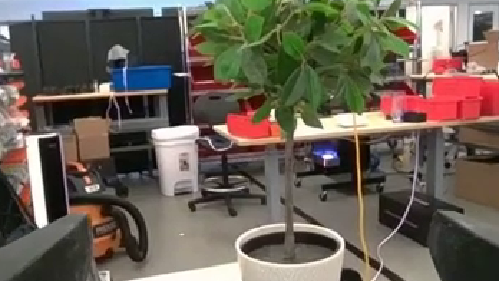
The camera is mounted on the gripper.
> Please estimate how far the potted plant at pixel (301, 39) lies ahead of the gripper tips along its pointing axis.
0.371 m
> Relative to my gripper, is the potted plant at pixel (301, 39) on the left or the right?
Right
